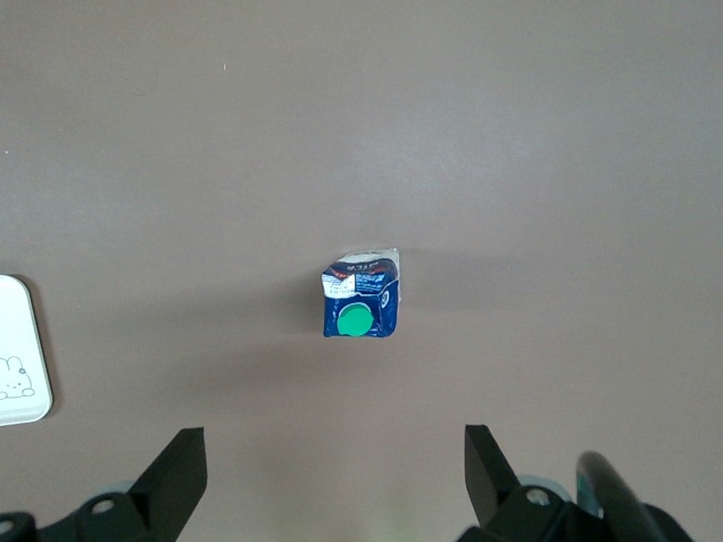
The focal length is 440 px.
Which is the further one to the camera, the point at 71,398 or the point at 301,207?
the point at 71,398

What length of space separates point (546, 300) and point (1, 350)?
2.604 ft

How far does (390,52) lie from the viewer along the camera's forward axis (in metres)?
0.58

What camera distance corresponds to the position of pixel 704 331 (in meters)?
0.63

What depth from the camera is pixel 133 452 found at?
0.67 m

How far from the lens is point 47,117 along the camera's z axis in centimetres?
60.4

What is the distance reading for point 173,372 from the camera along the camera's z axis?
65.0cm

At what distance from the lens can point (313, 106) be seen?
23.44 inches

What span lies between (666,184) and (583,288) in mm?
179

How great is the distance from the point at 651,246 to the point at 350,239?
1.392 ft

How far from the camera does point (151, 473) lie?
0.405 ft

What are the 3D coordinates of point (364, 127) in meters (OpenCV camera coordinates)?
(0.004, -0.194, 0.598)

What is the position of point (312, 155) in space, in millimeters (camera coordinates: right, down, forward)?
(-68, -159, 604)

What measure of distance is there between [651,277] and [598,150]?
0.20 metres

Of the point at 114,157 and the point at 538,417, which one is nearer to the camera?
the point at 114,157

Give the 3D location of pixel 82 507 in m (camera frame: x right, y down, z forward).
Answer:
(-0.067, 0.057, 0.105)

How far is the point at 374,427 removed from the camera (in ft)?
2.15

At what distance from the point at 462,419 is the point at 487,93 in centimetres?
46.5

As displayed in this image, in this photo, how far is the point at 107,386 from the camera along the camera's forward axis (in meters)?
0.66

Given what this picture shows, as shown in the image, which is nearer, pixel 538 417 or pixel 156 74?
pixel 156 74

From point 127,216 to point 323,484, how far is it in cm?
49.1
